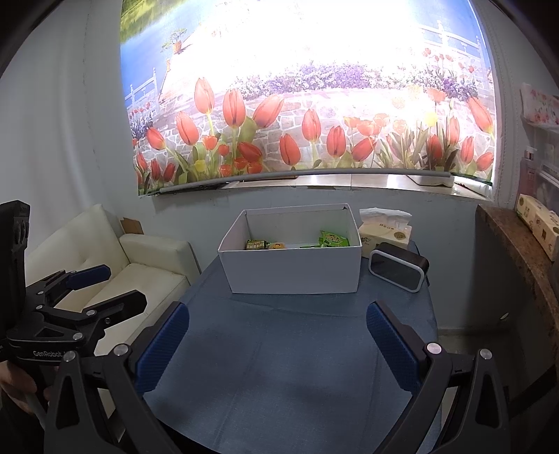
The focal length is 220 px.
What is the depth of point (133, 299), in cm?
13.0
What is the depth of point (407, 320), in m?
0.34
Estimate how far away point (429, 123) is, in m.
0.44
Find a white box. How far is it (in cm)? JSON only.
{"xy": [292, 270], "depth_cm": 41.9}
